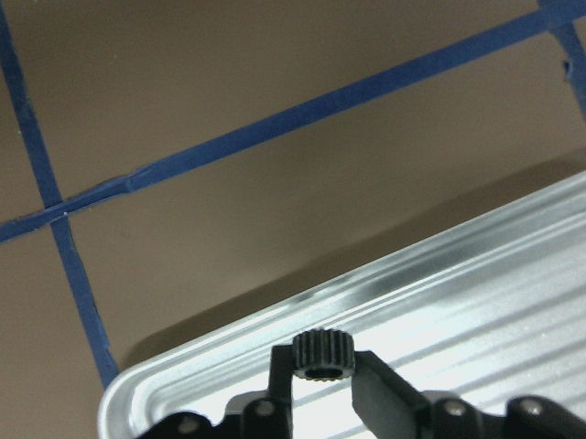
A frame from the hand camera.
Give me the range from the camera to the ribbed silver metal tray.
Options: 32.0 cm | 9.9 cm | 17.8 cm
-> 17.8 cm
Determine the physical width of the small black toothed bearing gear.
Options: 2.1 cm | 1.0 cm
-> 2.1 cm
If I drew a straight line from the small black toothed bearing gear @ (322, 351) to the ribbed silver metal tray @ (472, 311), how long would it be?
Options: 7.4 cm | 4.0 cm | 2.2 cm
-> 7.4 cm
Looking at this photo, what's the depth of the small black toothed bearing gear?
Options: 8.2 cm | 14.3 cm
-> 14.3 cm
